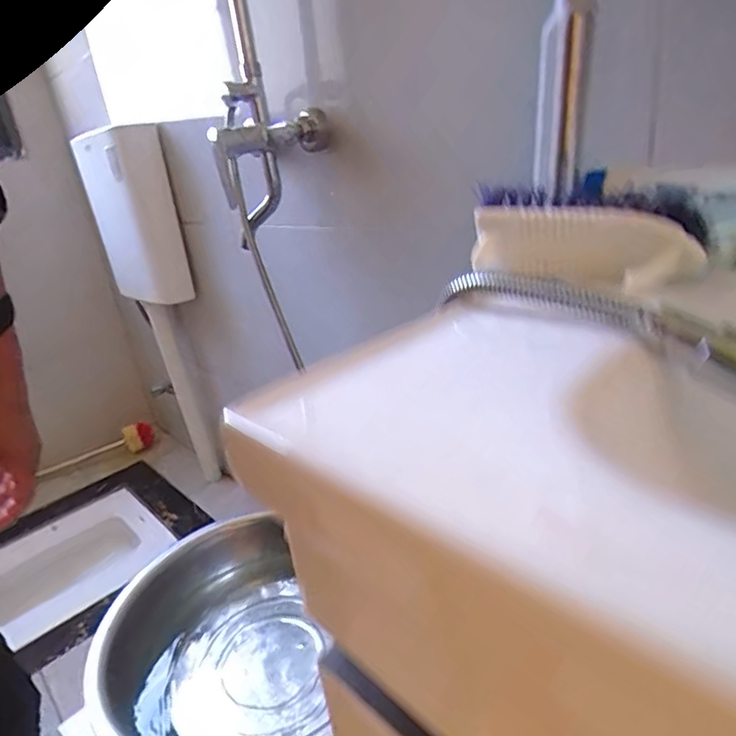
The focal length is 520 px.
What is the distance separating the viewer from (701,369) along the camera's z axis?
245 mm

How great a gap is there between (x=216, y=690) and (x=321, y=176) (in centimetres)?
90.1

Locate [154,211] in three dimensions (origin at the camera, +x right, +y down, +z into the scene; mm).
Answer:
(-476, -349, 1169)

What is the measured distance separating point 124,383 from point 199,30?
1.270 metres

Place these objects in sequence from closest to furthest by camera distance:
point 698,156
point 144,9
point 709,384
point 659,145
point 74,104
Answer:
point 709,384, point 698,156, point 659,145, point 74,104, point 144,9

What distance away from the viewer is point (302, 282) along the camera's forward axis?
0.889m

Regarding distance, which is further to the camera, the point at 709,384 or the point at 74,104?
the point at 74,104

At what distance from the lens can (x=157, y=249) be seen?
1.201m

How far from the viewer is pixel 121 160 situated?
1.133 metres

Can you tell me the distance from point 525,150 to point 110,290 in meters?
1.763

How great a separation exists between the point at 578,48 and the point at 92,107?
159.6 cm

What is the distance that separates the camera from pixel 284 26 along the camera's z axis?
80.6cm

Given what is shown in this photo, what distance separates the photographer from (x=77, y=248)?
1851 millimetres

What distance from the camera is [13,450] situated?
46.6cm

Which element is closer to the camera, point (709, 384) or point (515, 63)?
point (709, 384)

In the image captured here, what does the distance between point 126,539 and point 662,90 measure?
1.523 meters

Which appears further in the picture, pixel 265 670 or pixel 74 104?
pixel 74 104

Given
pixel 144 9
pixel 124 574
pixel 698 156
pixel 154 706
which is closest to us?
pixel 698 156

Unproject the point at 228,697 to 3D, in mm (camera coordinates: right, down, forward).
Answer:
(-244, 576, 915)

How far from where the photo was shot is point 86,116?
1553mm

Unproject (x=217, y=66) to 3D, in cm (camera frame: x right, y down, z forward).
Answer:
(-53.0, -106.4, 185.0)

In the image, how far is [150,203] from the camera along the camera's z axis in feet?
3.814

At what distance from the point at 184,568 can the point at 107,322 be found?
1.169 m
